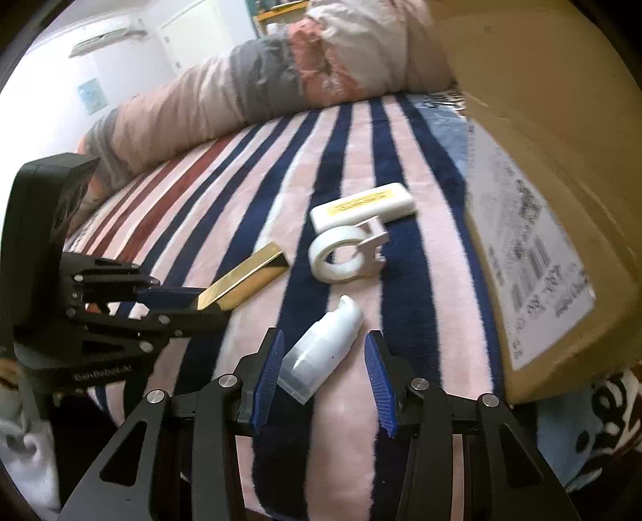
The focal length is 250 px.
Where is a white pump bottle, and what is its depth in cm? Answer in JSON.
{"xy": [325, 346], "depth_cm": 11.1}
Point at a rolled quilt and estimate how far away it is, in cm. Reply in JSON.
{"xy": [261, 83], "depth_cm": 41.7}
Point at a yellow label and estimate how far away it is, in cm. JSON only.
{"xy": [363, 206], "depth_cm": 19.0}
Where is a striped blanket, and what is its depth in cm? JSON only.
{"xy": [361, 140], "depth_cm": 31.2}
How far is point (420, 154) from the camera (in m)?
0.254
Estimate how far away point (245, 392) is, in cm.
6.8
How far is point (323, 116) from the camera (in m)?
0.444
